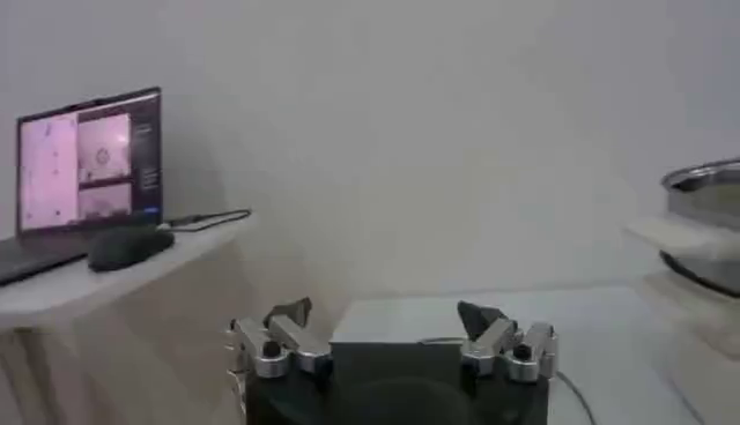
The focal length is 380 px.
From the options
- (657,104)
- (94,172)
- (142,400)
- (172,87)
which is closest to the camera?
(657,104)

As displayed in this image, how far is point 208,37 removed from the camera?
2.446 feet

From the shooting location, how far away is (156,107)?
67.7cm

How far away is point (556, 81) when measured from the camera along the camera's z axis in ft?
2.001

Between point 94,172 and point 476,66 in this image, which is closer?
point 476,66

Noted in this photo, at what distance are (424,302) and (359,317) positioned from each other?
0.125 meters

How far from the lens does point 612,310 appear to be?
57.1cm

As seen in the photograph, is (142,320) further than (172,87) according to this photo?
Yes

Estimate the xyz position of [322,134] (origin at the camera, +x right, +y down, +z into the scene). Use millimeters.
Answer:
(-87, -150, 729)

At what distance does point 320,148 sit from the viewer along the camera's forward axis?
73.5cm

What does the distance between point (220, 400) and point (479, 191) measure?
2.649 feet

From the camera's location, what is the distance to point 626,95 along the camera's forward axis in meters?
0.589

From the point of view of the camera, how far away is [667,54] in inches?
22.15

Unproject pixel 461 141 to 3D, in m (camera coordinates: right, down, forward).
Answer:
(0.165, -0.125, 0.667)

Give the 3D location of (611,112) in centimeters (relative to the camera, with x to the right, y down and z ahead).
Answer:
(38.6, -15.9, 60.0)

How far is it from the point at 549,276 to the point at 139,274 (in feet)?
2.070

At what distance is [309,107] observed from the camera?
28.48 inches

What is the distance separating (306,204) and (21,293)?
457mm

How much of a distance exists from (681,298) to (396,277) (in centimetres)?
48.3

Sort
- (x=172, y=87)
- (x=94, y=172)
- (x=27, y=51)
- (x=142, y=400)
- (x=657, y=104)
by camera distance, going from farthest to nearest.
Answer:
(x=142, y=400)
(x=27, y=51)
(x=172, y=87)
(x=94, y=172)
(x=657, y=104)

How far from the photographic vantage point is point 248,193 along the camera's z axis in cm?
79.7

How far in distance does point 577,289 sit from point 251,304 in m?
0.661

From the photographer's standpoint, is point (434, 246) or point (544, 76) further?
point (434, 246)
